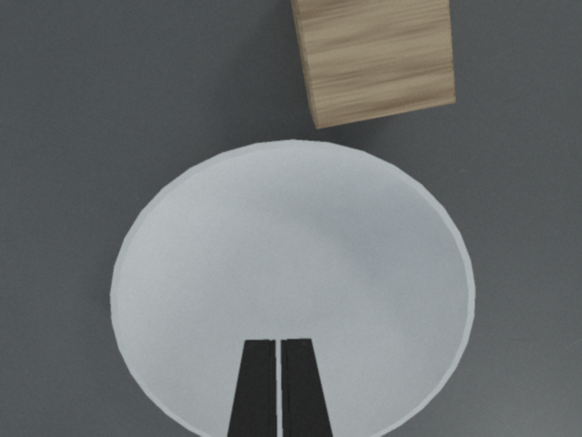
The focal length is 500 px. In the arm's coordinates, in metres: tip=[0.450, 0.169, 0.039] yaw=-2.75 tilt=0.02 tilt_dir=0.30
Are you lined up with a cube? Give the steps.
Cube: pixel (374, 57)
Spot straight below the gripper: (280, 187)
Gap right in the image ~ 0.035 m
Gap up in the image ~ 0.062 m
Image right, in the arm's axes = (cos(yaw), sin(yaw)) = (cos(-2.75), sin(-2.75)) = (-0.924, -0.382)
Image up, in the arm's axes = (-sin(yaw), cos(yaw)) = (0.382, -0.924)
Move = gap right * image right + gap up * image up = 0.035 * (-0.924, -0.382) + 0.062 * (0.382, -0.924) = (-0.009, -0.071) m
New position = tip + move = (0.450, 0.169) + (-0.009, -0.071) = (0.441, 0.098) m
Length of the move = sqrt((-0.009)**2 + (-0.071)**2) = 0.072 m
Lined up (within 0.02 m)? 0.072 >= 0.02, so no
